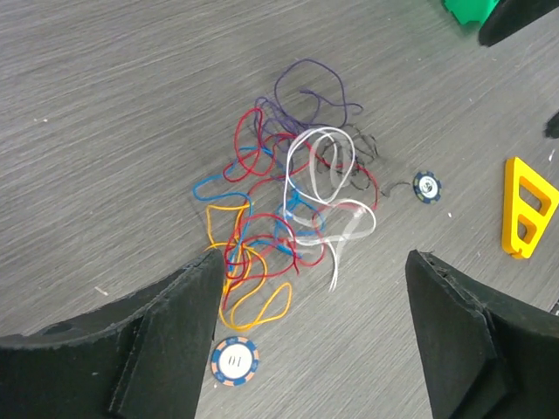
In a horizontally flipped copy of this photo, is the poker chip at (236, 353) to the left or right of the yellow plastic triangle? right
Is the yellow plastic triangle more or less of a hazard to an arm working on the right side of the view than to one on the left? more
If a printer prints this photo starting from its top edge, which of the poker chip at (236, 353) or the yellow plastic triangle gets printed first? the yellow plastic triangle
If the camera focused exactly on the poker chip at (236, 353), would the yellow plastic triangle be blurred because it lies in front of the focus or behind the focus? behind the focus
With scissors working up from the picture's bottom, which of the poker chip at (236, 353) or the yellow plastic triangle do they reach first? the poker chip
